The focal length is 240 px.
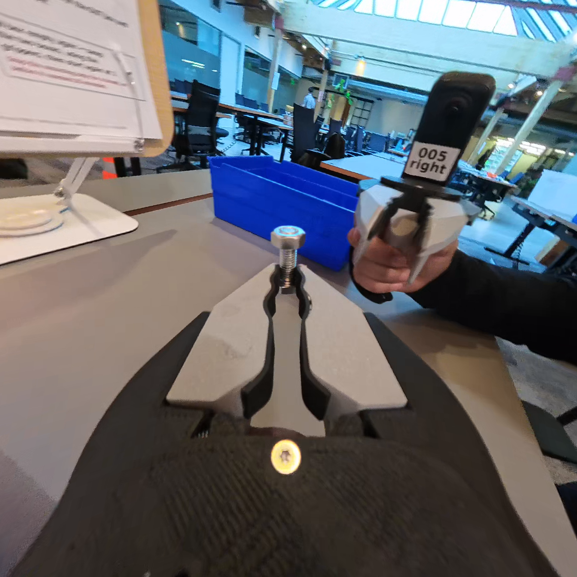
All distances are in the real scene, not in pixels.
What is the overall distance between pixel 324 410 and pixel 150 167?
383.4cm

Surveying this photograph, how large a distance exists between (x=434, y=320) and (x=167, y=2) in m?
7.972

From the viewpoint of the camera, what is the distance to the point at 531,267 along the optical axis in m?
3.193

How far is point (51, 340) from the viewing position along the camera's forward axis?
20.0 cm

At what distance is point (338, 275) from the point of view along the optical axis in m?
0.394

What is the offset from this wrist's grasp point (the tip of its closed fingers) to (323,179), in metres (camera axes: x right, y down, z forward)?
(0.078, -0.224, 0.378)

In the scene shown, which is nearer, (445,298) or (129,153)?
(129,153)

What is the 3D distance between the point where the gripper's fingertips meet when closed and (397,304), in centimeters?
27.2

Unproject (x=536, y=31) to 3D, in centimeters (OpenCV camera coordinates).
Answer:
(481.7, -499.2, 470.0)

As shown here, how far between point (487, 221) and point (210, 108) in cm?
541.2

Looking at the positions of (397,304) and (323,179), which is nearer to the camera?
(397,304)

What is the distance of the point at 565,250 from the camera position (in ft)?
7.529

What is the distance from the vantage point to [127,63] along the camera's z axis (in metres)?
0.272

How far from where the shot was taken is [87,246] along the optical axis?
310mm

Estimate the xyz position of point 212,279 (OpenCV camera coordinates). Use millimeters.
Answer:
(-98, -12, 311)

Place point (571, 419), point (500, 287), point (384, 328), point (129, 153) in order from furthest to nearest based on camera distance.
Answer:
point (571, 419), point (500, 287), point (129, 153), point (384, 328)

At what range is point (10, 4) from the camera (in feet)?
0.631

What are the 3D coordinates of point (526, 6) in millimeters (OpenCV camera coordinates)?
(4149, -4913, 4217)

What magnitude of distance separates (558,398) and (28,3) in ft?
7.503

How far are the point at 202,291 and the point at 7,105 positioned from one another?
0.223 m

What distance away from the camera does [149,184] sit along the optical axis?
0.537 m

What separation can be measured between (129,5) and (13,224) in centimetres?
28.1

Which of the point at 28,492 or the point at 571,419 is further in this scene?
the point at 571,419

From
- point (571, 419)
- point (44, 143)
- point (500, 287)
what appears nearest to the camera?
point (44, 143)

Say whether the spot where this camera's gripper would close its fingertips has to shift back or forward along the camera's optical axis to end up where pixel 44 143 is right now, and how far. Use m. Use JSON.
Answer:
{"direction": "forward", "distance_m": 0.067}

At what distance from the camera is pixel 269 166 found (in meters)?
0.566

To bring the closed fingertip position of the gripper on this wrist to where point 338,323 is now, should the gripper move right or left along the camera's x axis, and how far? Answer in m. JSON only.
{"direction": "right", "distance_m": 0.019}
